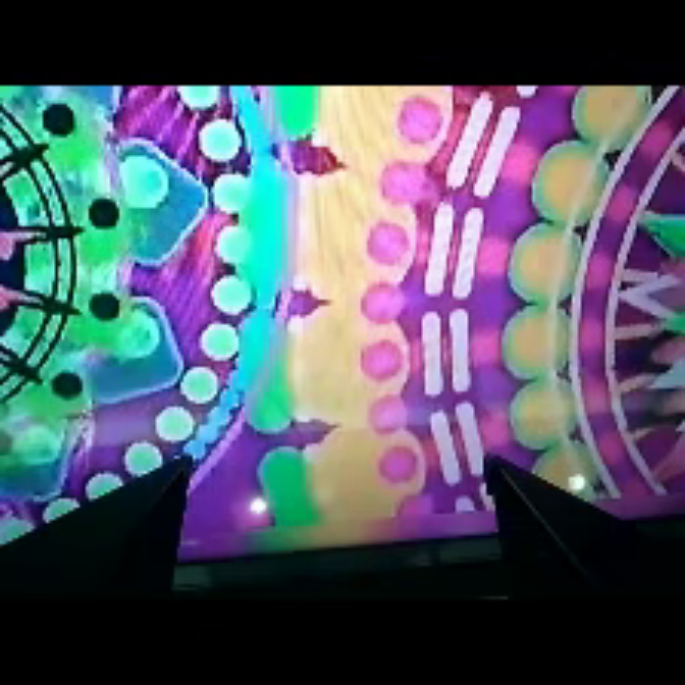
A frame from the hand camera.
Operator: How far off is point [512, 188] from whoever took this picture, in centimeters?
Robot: 30.3 cm
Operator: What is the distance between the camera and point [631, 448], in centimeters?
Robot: 34.6 cm
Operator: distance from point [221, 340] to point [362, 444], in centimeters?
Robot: 7.8 cm
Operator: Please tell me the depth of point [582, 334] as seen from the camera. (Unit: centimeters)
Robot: 32.6 cm
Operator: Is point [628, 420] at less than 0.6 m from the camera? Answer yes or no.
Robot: yes
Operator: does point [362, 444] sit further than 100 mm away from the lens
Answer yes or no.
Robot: yes
